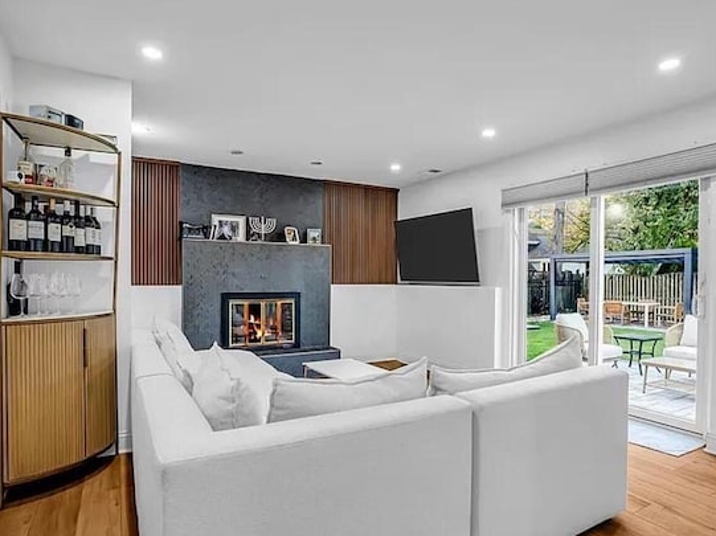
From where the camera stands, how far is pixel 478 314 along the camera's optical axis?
5349 millimetres

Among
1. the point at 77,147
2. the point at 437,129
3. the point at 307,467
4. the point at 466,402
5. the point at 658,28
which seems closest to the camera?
the point at 307,467

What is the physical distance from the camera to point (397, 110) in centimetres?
367

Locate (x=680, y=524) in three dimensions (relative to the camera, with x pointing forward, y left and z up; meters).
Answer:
(2.22, -1.56, -1.24)

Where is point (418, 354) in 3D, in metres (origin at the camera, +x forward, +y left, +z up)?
(6.26, -0.81, -1.15)

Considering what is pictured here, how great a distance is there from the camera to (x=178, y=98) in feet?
11.4

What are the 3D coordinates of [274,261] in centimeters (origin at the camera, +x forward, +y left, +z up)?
(574, 100, 8)

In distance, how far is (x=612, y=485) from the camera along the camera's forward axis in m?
2.19

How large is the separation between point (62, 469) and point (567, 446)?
8.38 ft

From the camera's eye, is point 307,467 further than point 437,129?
No

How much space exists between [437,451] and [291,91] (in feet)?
8.66

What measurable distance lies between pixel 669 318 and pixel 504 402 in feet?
9.22

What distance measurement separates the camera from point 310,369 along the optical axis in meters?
4.43

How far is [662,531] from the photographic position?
2160 millimetres

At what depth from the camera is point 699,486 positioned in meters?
2.65

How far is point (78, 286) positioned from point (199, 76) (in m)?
1.50

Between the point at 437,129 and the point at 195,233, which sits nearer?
the point at 437,129

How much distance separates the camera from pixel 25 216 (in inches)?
101

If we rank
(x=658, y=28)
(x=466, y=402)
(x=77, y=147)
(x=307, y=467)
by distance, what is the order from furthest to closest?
(x=77, y=147) > (x=658, y=28) > (x=466, y=402) > (x=307, y=467)

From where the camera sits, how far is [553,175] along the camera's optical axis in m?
4.46

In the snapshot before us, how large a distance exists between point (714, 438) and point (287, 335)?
426 cm

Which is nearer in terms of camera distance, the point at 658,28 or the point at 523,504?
the point at 523,504

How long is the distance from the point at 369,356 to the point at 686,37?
4.94 m
